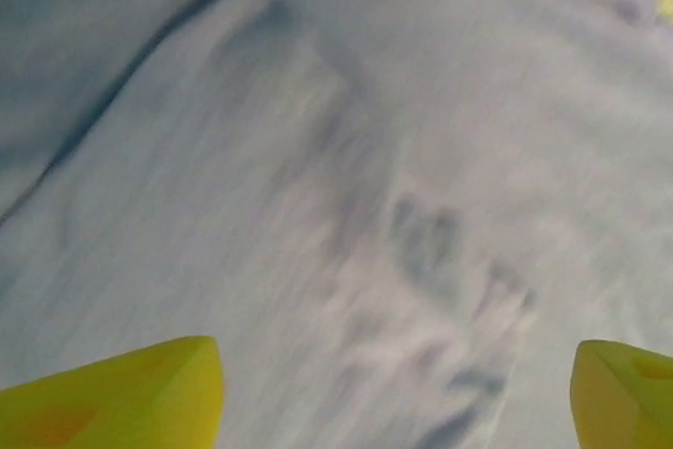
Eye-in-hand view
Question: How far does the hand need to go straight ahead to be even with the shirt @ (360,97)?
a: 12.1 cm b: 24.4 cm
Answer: a

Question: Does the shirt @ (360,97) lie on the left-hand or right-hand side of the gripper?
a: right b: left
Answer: b

